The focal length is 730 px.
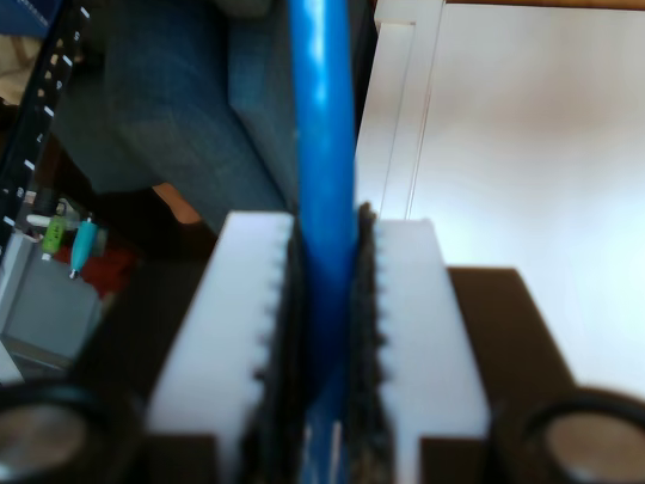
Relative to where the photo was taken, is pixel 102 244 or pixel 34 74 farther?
pixel 102 244

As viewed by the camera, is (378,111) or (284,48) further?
(378,111)

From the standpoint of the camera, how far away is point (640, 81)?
5.882 ft

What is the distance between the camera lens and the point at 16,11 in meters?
0.532

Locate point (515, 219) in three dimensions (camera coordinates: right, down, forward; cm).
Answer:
(46.5, -5.5, 174.2)

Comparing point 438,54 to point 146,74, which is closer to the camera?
point 146,74

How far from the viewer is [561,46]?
1877mm

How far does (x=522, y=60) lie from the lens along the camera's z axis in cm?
189.0

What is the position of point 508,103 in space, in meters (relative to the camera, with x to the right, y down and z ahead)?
(0.478, -0.357, 1.857)

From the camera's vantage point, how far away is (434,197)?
180.6cm

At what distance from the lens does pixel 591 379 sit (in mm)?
1583

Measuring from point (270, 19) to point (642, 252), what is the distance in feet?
3.257

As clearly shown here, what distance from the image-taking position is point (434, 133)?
1872 millimetres

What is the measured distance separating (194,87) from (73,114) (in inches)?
21.22

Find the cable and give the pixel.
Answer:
(319,95)

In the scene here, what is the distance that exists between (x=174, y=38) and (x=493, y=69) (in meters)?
1.035

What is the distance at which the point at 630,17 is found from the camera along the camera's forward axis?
186.0 centimetres

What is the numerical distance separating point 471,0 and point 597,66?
0.392m
